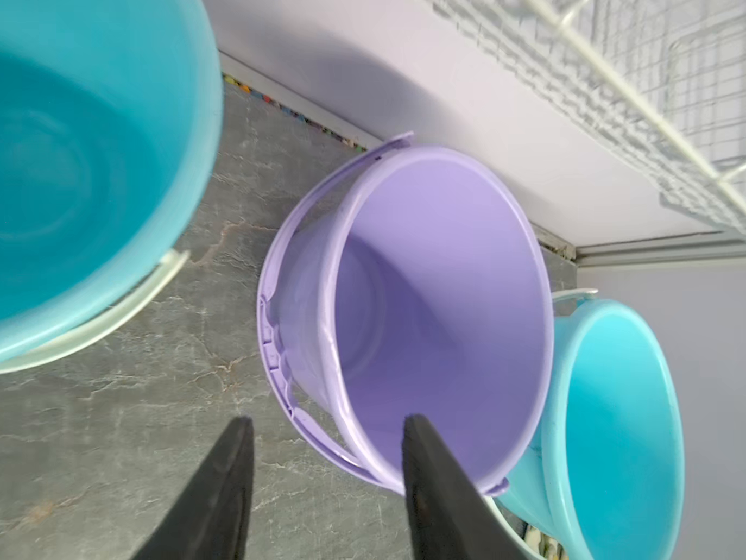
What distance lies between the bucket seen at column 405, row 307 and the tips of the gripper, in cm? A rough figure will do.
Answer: 28cm
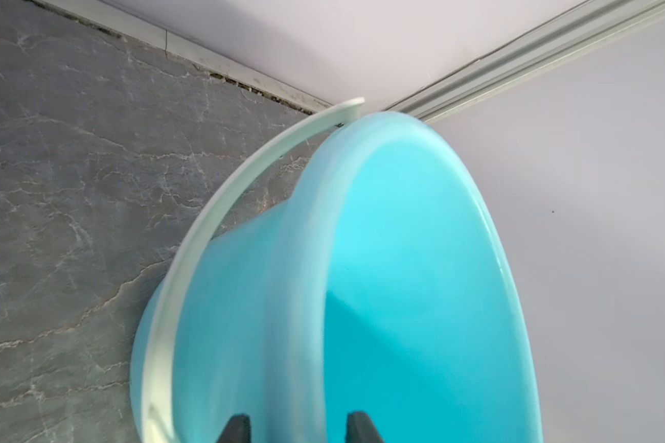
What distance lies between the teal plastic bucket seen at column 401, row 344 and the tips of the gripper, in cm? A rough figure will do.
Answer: 13cm
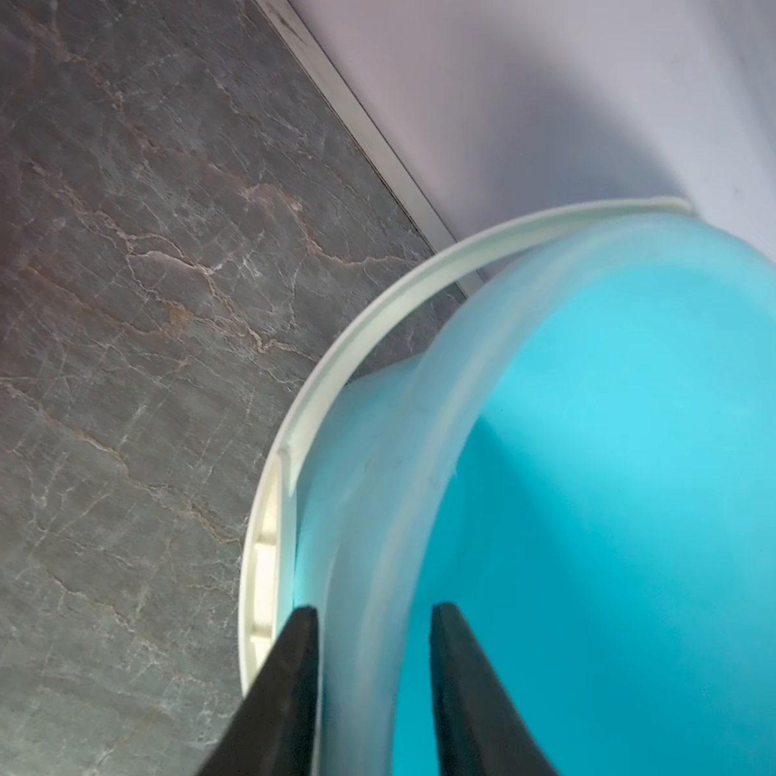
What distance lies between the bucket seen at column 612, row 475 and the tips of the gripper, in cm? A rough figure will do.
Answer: 14cm
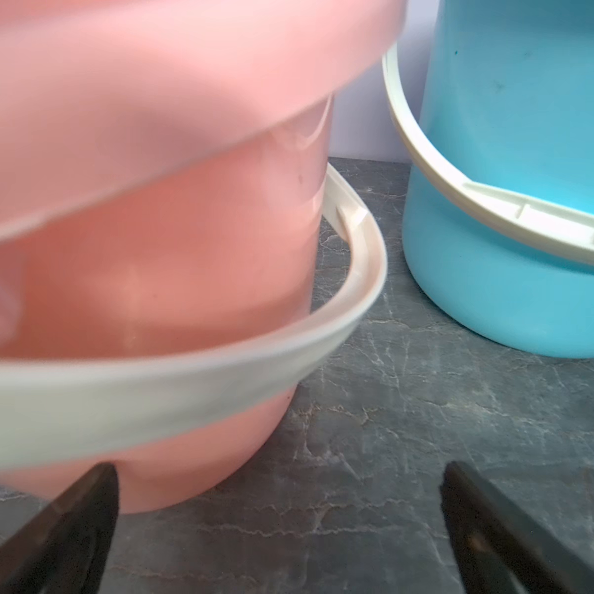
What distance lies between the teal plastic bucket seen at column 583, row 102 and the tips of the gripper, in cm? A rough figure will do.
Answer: 16cm
